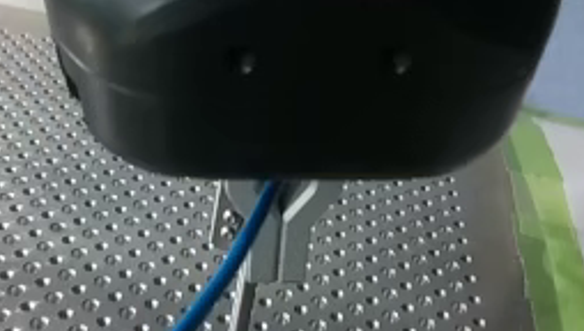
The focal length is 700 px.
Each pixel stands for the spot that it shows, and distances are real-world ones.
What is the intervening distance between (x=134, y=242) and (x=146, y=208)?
3.9 centimetres

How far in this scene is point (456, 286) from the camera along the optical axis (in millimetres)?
429

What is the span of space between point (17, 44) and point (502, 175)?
43.0 centimetres

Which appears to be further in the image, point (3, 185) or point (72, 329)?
point (3, 185)

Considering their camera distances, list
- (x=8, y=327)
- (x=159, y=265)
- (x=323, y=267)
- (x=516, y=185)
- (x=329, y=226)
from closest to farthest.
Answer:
(x=8, y=327) < (x=159, y=265) < (x=323, y=267) < (x=329, y=226) < (x=516, y=185)

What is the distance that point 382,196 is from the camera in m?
0.50

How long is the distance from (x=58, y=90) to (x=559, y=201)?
15.63 inches

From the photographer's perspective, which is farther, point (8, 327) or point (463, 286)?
point (463, 286)

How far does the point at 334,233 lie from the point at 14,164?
217 mm

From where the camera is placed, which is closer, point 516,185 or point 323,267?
point 323,267

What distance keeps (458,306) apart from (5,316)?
0.25 metres

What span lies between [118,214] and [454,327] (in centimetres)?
21.0

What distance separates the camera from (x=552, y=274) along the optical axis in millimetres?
456

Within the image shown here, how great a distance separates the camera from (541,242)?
0.49 metres

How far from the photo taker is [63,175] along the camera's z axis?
454mm

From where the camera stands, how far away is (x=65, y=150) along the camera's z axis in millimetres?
481

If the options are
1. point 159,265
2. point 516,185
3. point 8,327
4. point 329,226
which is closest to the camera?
point 8,327

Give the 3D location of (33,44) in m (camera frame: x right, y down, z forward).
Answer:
(-0.234, -0.110, 0.629)

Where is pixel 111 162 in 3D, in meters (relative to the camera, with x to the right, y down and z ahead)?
(-0.126, -0.003, 0.480)

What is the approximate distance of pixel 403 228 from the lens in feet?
1.55

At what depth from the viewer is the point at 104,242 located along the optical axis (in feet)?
1.31

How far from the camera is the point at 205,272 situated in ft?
1.29

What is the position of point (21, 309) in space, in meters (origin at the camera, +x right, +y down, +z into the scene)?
(-0.139, 0.074, 0.345)
